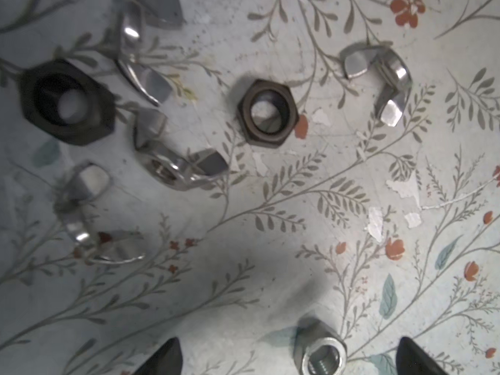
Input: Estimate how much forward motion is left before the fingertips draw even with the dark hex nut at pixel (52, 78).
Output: 0.031 meters.
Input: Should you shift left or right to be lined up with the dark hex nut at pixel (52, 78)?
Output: Left.
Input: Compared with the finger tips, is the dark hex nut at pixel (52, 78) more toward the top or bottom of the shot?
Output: Top.
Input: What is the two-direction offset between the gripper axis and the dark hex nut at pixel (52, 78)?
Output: 0.079 meters to the left and 0.087 meters up.
